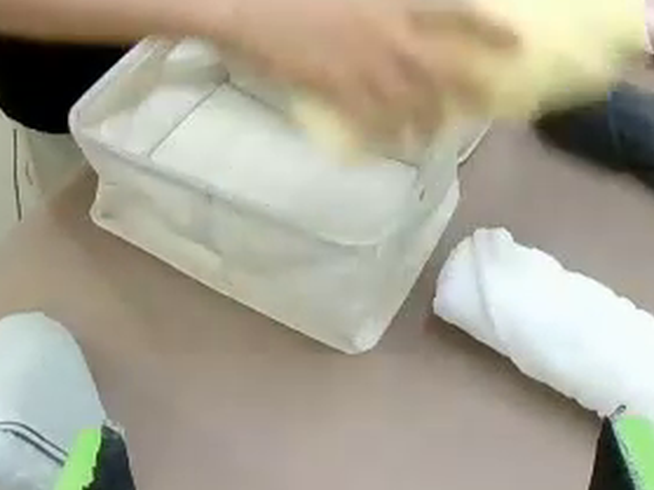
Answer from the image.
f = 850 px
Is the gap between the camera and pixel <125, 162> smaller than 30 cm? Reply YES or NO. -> NO
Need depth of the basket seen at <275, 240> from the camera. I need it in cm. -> The basket seen at <275, 240> sits about 60.6 cm away.
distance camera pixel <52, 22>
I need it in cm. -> The camera is 51.1 cm from pixel <52, 22>.
